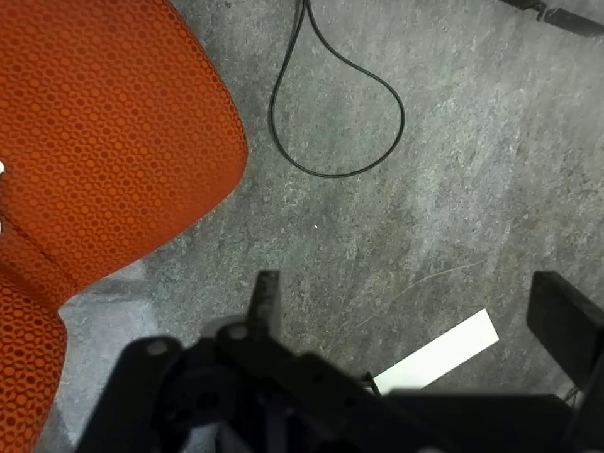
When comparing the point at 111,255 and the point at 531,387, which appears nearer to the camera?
the point at 111,255

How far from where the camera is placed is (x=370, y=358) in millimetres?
1840

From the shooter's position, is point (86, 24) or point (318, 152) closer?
point (86, 24)

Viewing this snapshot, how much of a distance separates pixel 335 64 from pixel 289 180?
365mm

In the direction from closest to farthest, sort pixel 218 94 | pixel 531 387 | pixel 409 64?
1. pixel 218 94
2. pixel 409 64
3. pixel 531 387

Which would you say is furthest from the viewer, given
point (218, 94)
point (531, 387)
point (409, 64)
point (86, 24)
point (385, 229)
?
point (531, 387)

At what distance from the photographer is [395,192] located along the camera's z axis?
1533 mm

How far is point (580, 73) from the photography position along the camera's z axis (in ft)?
4.929

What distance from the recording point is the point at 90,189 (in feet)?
2.745

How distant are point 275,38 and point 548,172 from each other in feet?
3.572

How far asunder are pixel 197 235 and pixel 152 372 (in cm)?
137.1

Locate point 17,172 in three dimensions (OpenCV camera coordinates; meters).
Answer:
(-0.484, -0.093, 0.801)

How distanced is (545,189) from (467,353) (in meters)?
0.757

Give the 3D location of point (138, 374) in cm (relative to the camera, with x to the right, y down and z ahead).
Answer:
(-3.5, 3.2, 9.9)

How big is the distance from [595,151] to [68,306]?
1.875 meters

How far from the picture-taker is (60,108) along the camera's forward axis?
76.9 cm

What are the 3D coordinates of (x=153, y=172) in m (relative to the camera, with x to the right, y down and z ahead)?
(-0.268, -0.098, 0.841)

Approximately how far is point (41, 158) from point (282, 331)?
1.077m

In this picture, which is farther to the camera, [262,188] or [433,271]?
[433,271]

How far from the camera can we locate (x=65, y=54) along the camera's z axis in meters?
0.736

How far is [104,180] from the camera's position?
2.740 ft

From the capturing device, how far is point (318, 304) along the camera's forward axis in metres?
1.662

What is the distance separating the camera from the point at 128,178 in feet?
2.754
